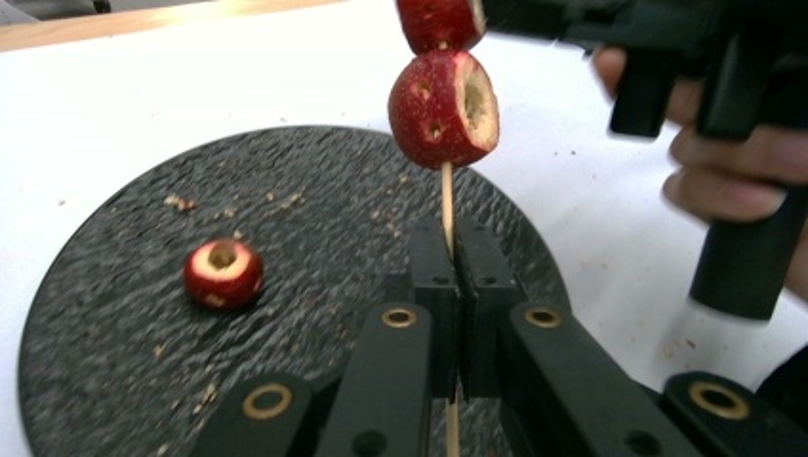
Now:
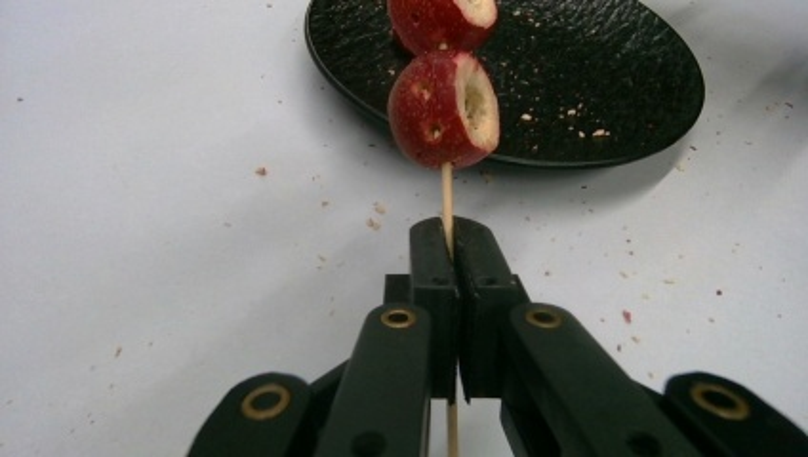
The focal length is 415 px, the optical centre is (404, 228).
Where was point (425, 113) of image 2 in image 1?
moved
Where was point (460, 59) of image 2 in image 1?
moved
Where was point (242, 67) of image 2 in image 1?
out of view
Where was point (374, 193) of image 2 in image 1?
out of view
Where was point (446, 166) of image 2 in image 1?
on the gripper
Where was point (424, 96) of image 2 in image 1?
moved
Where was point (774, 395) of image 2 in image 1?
out of view
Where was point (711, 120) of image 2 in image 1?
hidden
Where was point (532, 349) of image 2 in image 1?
on the gripper
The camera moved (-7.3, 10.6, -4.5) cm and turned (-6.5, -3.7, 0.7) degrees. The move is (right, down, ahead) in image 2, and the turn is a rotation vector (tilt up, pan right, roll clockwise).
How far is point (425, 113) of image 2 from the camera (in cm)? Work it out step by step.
Match in image 1: it moved, so can't triangulate
Depth by eye ≈ 8.5 cm
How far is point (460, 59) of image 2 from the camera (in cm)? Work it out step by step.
Match in image 1: it moved, so can't triangulate
Depth by eye ≈ 8.6 cm
